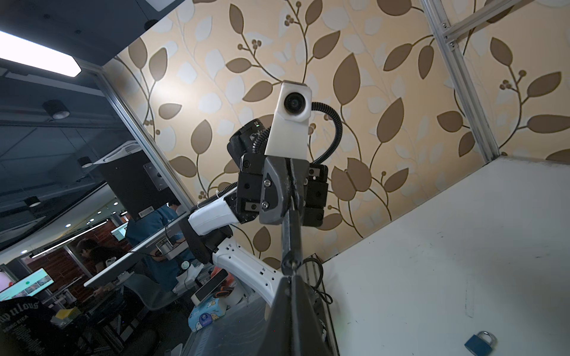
The spot at 316,88 has a depth from the camera of 68.9 centimetres.
In camera coordinates, the spot at 220,211 has a depth of 38.8 centimetres.
The distance from the spot at 358,61 to the spot at 227,197 is 61.2 centimetres.
